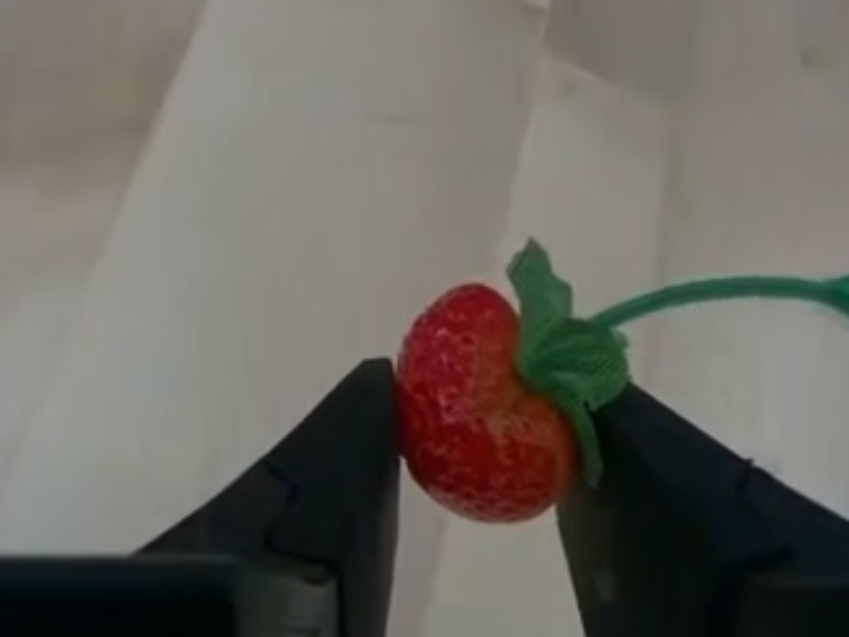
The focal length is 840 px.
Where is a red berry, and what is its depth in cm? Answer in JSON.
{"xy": [486, 444], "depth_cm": 9.0}
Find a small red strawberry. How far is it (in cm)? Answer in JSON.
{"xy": [509, 375], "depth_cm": 9.3}
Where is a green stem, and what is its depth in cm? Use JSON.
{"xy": [842, 292], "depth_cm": 25.2}
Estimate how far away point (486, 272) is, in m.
0.218
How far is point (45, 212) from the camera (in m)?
0.186
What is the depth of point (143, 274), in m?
0.188
